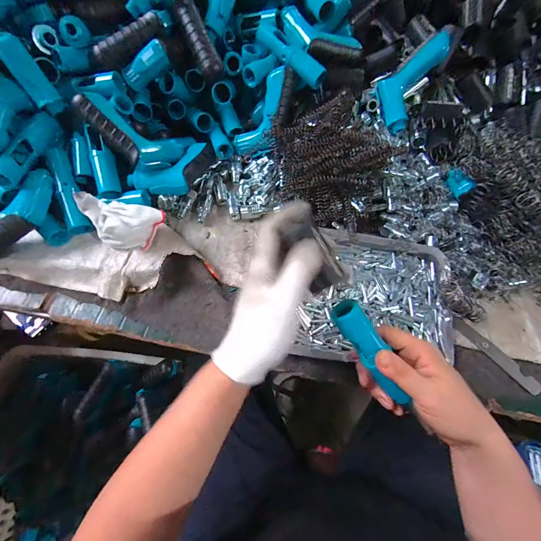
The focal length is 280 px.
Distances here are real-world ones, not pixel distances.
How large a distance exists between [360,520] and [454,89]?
745mm

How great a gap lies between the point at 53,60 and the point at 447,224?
2.019 ft

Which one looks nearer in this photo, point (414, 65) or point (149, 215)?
point (149, 215)

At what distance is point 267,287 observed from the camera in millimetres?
226

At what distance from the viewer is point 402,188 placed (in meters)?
0.425

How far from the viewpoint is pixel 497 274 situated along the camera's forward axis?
41.6 centimetres

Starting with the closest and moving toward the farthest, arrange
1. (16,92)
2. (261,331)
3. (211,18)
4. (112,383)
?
(261,331)
(16,92)
(211,18)
(112,383)

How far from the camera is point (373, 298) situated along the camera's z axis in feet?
1.289

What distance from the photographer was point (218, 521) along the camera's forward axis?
1.251ft

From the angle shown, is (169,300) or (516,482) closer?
(516,482)

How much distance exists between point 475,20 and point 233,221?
0.513 metres

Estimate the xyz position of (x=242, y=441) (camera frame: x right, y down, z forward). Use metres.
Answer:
(-0.046, 0.284, 0.461)

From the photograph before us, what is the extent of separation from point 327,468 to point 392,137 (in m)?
0.621

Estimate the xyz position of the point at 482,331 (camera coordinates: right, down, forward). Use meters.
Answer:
(0.302, 0.087, 0.397)

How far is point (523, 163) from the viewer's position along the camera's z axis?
37.4 cm

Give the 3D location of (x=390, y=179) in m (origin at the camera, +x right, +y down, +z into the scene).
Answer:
(0.191, -0.145, 0.444)

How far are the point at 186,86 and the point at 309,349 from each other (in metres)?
0.438

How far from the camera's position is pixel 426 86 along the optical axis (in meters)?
0.475

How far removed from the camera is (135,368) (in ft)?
1.958

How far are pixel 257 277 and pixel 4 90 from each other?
41.7 cm

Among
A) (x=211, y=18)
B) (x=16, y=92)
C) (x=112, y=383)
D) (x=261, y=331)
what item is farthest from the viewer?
(x=112, y=383)

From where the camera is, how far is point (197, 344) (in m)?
0.374

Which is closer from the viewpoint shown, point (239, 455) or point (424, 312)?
point (424, 312)
